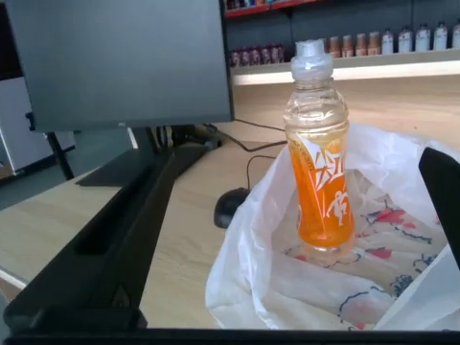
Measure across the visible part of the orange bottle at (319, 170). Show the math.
True span ≈ 24.0 cm
Edge pixels: (310, 42), (326, 257)
Span in the image = √((326 - 310)² + (257 - 42)²) = 216 px
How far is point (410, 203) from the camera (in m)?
0.429
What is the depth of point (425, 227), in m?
0.404
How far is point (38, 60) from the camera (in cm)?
64.4
